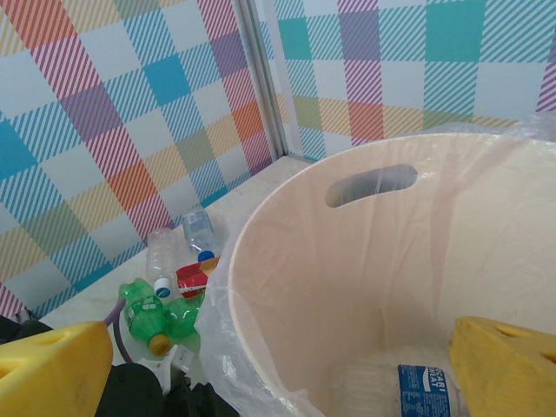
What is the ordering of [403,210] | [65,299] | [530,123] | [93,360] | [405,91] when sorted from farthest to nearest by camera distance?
[65,299]
[405,91]
[403,210]
[530,123]
[93,360]

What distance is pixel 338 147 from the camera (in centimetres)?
85.5

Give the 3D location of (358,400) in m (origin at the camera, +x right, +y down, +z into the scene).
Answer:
(0.098, 0.221, 0.392)

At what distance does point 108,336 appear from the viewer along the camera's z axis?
0.305ft

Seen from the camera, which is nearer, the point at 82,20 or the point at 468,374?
the point at 468,374

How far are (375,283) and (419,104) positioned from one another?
40.7 cm

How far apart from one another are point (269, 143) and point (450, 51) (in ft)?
1.798

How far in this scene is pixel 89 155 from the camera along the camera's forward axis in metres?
0.684

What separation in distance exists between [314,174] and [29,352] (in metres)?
0.253

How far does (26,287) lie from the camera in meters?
0.683

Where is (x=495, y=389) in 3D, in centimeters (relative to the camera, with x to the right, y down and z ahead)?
(5.0, 4.0, 7.6)

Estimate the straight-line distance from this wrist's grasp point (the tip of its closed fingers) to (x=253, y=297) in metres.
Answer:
0.161

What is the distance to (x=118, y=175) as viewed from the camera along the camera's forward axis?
73.7 centimetres

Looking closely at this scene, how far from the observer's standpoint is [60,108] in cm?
62.6

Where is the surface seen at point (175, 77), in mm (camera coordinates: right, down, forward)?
(-218, -293, 755)

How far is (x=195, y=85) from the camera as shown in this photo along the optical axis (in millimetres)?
792

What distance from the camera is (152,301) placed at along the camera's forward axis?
555 mm

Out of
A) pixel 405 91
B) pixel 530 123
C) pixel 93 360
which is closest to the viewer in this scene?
pixel 93 360

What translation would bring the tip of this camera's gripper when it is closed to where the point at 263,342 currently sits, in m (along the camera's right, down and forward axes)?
(-0.007, 0.034, 0.084)

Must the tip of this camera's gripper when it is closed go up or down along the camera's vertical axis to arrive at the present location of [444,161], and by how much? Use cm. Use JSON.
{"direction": "up", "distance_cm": 7.8}

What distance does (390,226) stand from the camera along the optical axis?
1.153ft

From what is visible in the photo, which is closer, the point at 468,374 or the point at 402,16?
the point at 468,374

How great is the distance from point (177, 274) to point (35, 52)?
0.452 meters

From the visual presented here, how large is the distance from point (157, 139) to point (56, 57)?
23.8 cm

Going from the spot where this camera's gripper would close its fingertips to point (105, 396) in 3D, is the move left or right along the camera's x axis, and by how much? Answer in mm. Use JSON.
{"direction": "left", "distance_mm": 121}

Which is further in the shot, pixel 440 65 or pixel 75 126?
pixel 75 126

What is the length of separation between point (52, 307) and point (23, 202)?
24.4cm
